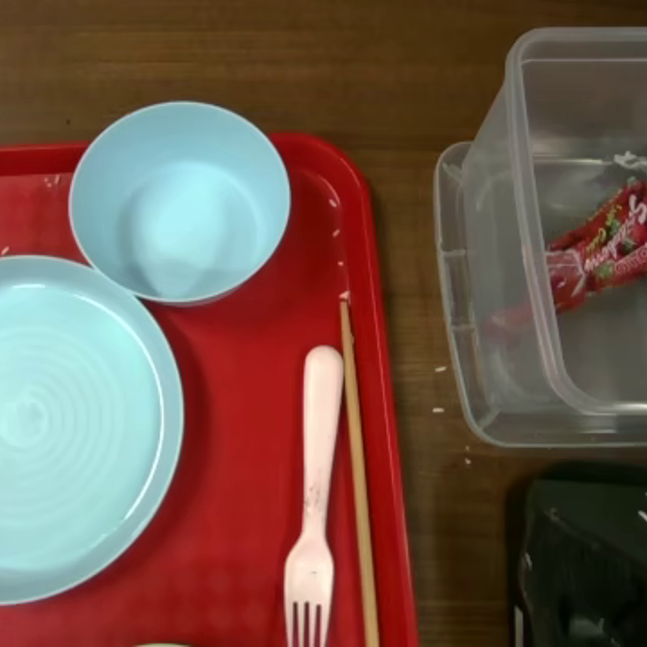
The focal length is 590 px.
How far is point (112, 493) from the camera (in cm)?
31.6
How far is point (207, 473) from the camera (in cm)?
32.1
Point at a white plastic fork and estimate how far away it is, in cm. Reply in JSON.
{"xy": [308, 559], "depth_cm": 30.2}
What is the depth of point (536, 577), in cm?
9.1
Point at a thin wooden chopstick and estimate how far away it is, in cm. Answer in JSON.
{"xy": [344, 304], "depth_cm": 34.1}
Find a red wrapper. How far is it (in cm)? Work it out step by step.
Pixel: (638, 234)
Edges: (594, 214), (637, 278)
Apparent span = sqrt((637 - 594)^2 + (278 - 214)^2) = 77 px
True span ≈ 4.4 cm
Distance = focal length * true span / apparent span = 590 * 4.4 / 77 = 33.7 cm
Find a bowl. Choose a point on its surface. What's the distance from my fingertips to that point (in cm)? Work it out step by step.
Where the fingertips would meet: pixel (239, 536), depth ≈ 9.5 cm
Bowl: pixel (180, 186), depth ≈ 36.2 cm
Forward = object depth - fingertip depth = 36.2 - 9.5 = 26.7 cm
Right of the fingertips ≈ -3.7 cm
Down from the fingertips ≈ -11.9 cm
Distance = sqrt(forward^2 + right^2 + down^2) = sqrt(26.7^2 + (-3.7)^2 + (-11.9)^2) = 29.5 cm
